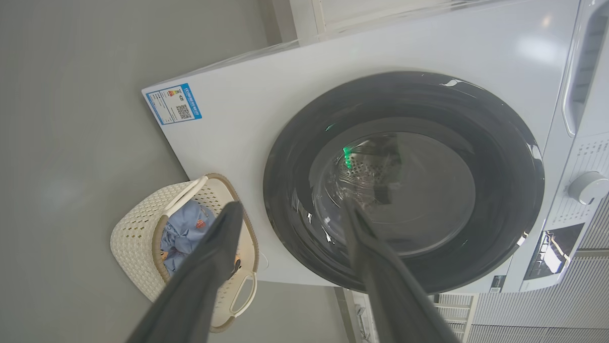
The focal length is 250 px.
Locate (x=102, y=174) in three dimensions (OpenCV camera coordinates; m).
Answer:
(-0.336, 0.006, 0.397)

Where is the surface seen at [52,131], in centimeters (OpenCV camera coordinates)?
(-36.2, -5.6, 33.3)

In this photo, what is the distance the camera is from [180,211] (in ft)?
1.54

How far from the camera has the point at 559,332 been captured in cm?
167.4

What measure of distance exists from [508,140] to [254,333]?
2.845 feet

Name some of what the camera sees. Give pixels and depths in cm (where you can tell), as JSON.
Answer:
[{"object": "control knob", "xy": [588, 186]}, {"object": "basket", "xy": [137, 233], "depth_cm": 37.9}]

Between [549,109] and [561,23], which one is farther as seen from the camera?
[549,109]

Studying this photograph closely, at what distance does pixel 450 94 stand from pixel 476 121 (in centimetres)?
5.6

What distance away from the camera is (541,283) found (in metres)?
0.52

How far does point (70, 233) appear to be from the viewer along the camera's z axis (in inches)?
13.76

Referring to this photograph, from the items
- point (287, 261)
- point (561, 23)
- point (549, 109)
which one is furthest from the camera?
point (287, 261)

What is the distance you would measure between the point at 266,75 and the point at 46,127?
323 mm

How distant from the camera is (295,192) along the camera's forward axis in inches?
18.34

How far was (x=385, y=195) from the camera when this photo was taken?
19.86 inches

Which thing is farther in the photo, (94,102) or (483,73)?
(94,102)

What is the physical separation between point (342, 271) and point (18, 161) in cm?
56.7

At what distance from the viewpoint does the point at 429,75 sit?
0.32 meters

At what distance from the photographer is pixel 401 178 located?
0.47 meters
